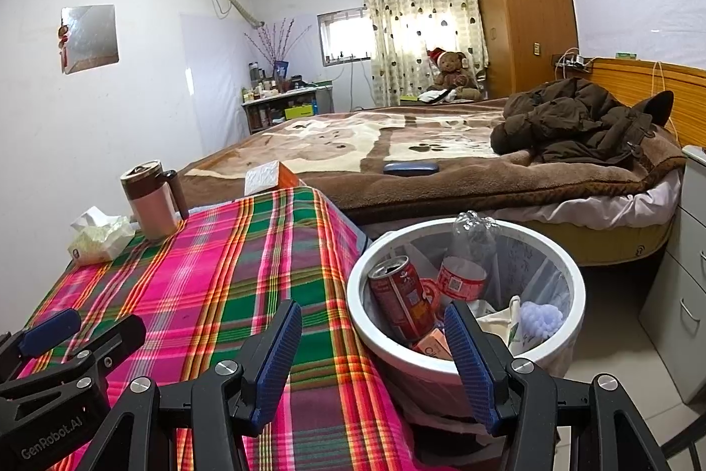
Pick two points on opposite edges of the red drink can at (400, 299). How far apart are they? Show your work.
Actual span ≈ 4.7 cm
Edges: (382, 309), (422, 289)
Apparent span = sqrt((422 - 382)^2 + (309 - 289)^2) = 45 px
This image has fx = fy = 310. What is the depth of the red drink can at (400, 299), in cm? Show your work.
Distance = focal length * actual span / apparent span = 310 * 4.7 / 45 = 32.4 cm
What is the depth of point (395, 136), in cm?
120.8
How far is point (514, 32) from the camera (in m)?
1.53
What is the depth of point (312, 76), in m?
2.62
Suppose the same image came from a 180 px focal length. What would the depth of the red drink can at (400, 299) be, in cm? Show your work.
Distance = focal length * actual span / apparent span = 180 * 4.7 / 45 = 18.8 cm
